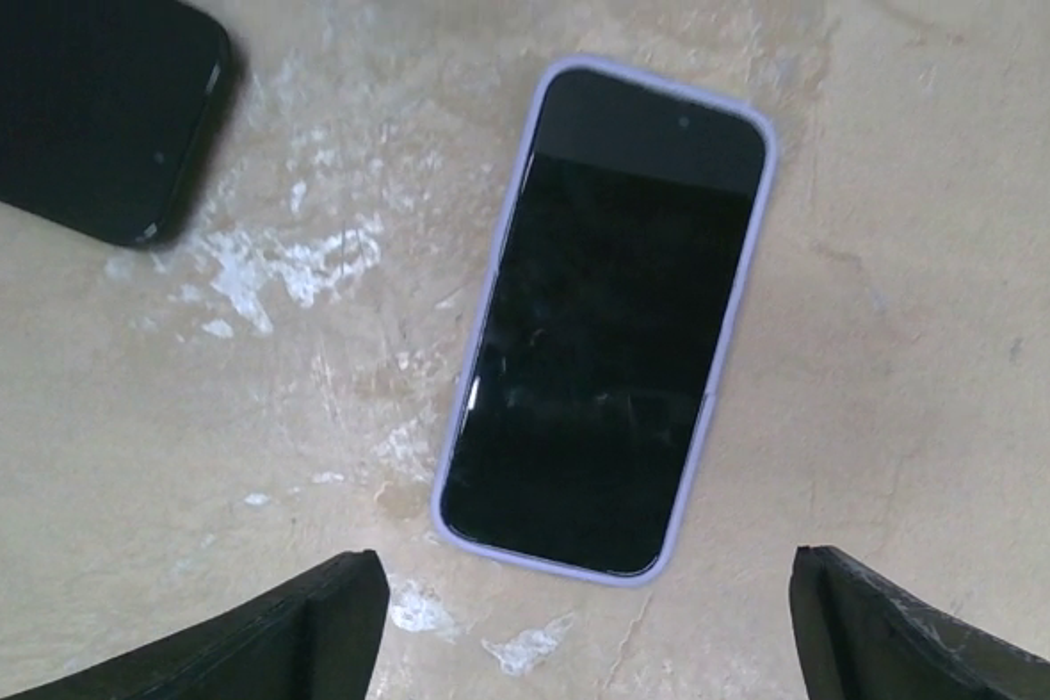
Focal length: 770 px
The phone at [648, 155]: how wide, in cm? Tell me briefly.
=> 7.4 centimeters or so.
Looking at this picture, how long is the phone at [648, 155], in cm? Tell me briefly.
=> Around 15.1 centimeters long.
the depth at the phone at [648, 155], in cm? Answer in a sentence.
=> I'd estimate 22.6 centimeters.
